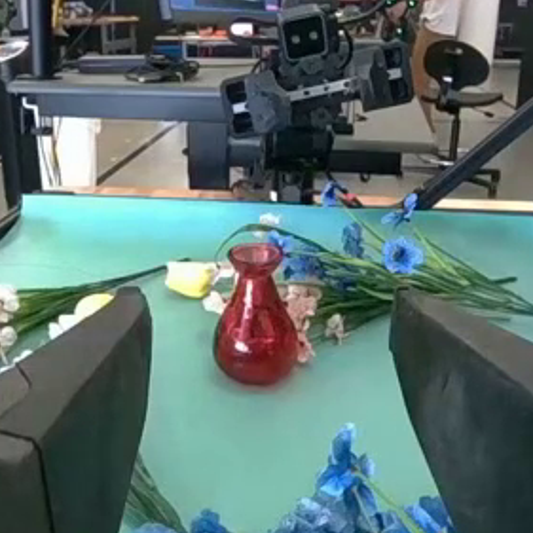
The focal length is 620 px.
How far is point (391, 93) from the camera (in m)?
0.60
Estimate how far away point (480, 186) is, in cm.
393.1
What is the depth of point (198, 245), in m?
0.74
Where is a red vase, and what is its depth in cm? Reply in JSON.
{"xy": [255, 334], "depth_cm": 46.5}
